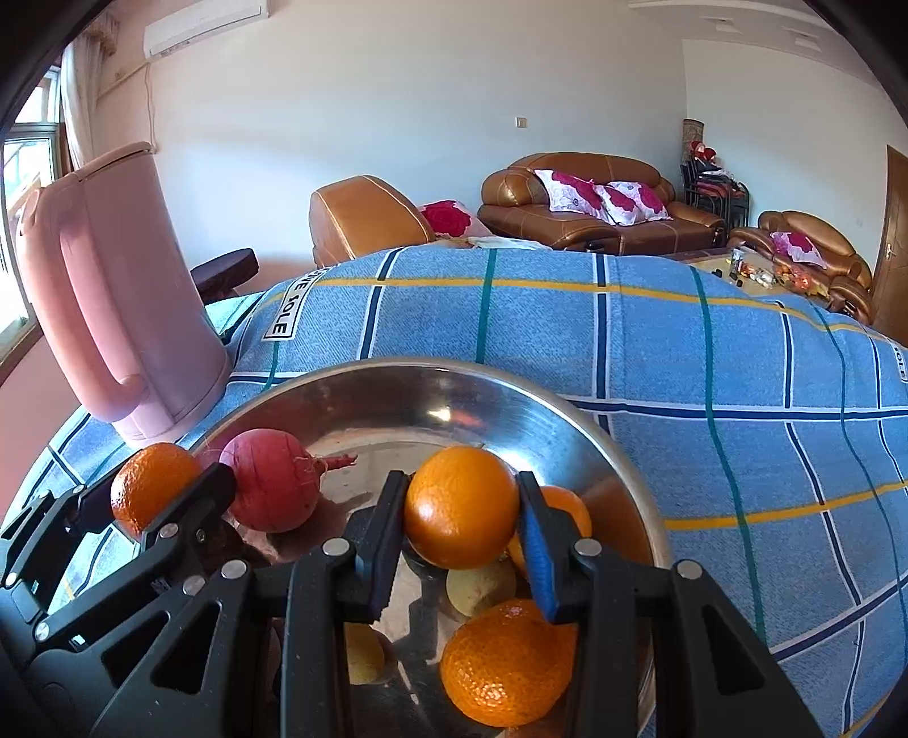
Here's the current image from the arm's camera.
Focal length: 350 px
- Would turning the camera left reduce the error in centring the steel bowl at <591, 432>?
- No
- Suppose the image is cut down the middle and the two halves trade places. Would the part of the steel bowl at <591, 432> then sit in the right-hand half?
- No
